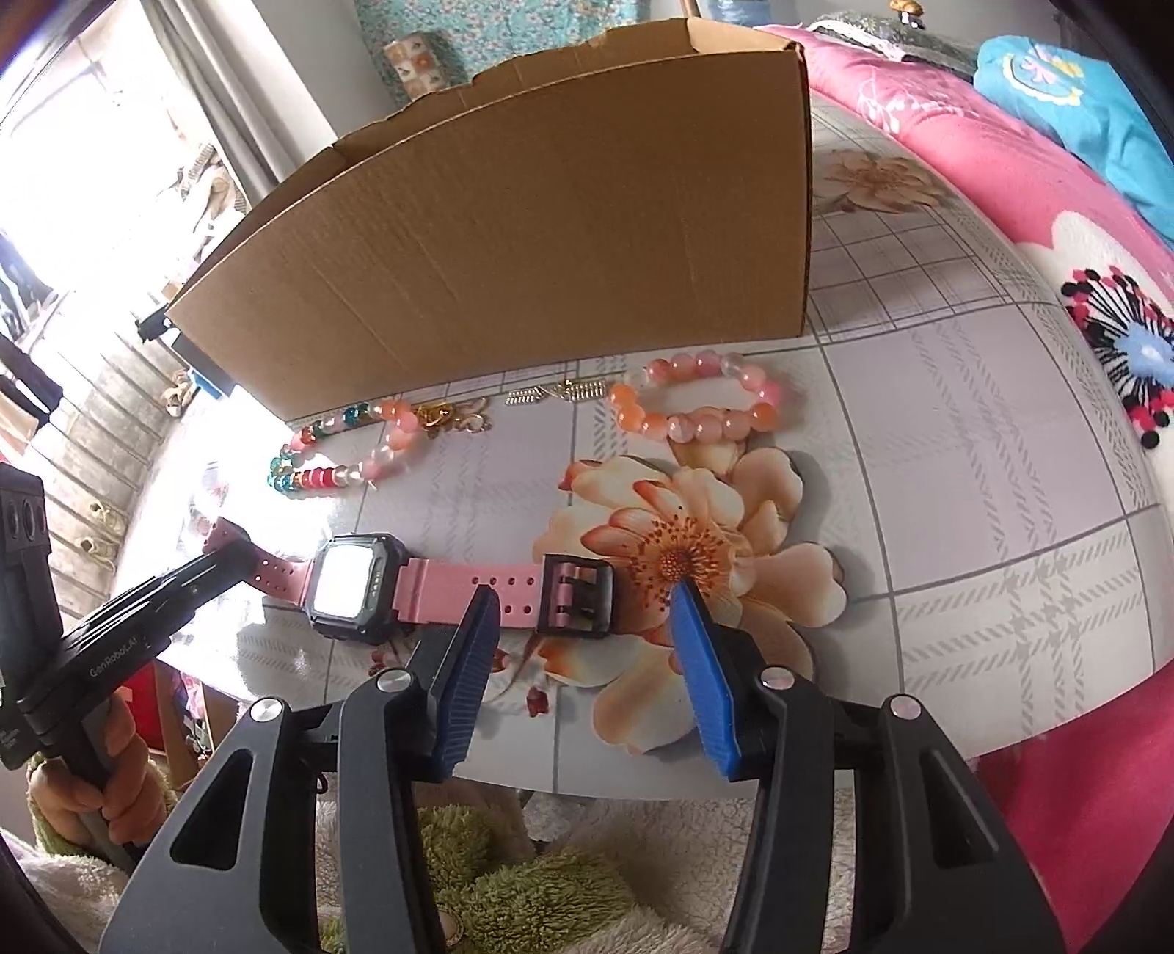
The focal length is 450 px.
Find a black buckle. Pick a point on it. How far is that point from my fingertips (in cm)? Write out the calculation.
Where the fingertips would meet: at (585, 609), depth ≈ 12.9 cm
Black buckle: at (574, 593), depth ≈ 12.9 cm
Forward = object depth − fingertip depth = 12.9 − 12.9 = 0.0 cm
Right of the fingertips ≈ -0.3 cm
Down from the fingertips ≈ -0.5 cm
Distance = √(forward² + right² + down²) = √(0.0² + (-0.3)² + (-0.5)²) = 0.6 cm
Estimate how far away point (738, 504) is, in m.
0.137
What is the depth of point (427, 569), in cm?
15.2
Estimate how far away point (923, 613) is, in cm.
9.8
